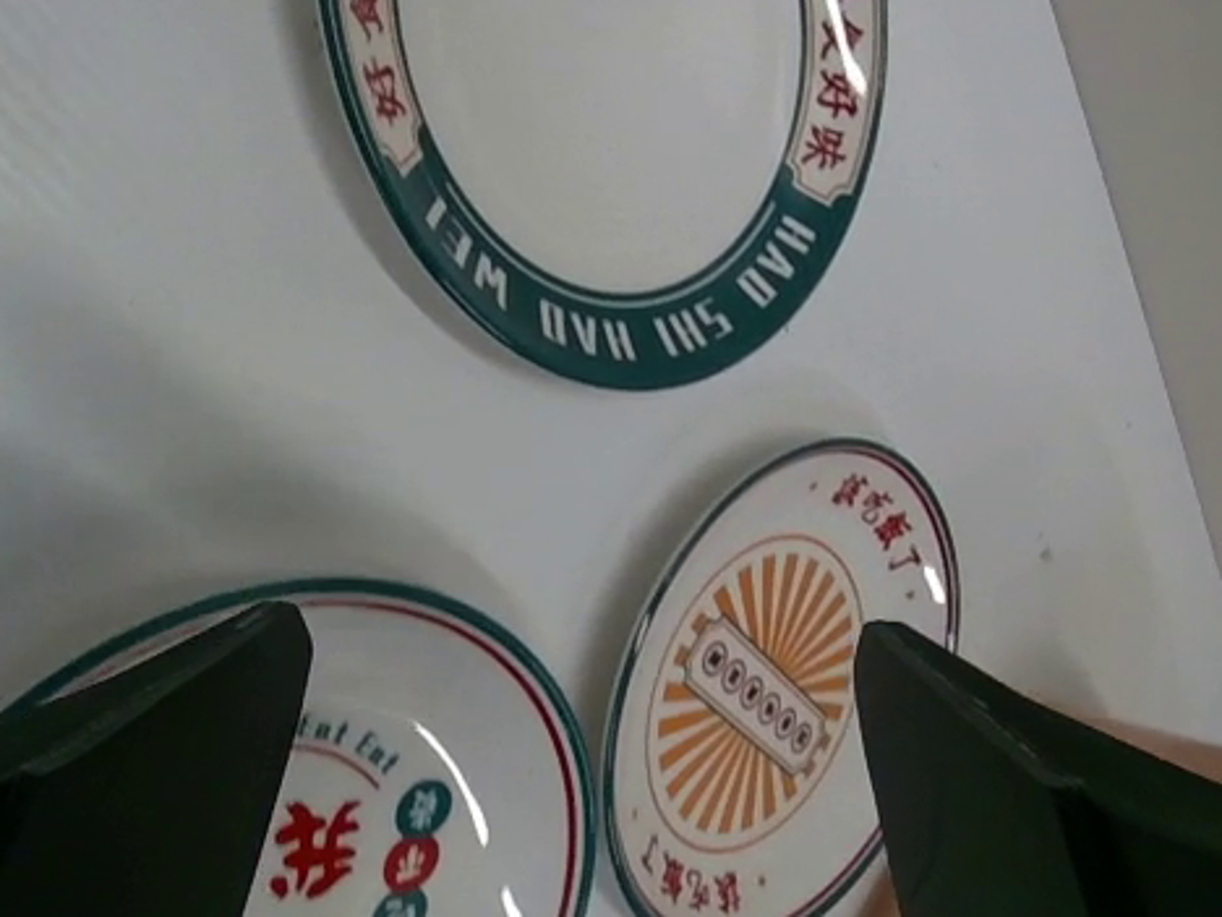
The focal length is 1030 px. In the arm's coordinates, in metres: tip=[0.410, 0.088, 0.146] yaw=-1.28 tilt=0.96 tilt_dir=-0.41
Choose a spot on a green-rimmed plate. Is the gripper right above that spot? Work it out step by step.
Green-rimmed plate: pixel (612, 90)
Going straight down, the gripper lands at: (228, 505)
Gap right in the picture ~ 0.117 m
Gap up in the picture ~ 0.107 m
Picture right, in the arm's axes = (cos(yaw), sin(yaw)) = (cos(-1.28), sin(-1.28)) = (0.287, -0.958)
Picture up, in the arm's axes = (-sin(yaw), cos(yaw)) = (0.958, 0.287)
Move = gap right * picture right + gap up * picture up = 0.117 * (0.287, -0.958) + 0.107 * (0.958, 0.287) = (0.136, -0.081) m
Target = tip + move = (0.410, 0.088) + (0.136, -0.081) = (0.546, 0.007) m
Length of the move = sqrt(0.136**2 + (-0.081)**2) = 0.158 m
Lined up (within 0.02 m)? 0.158 >= 0.02, so no
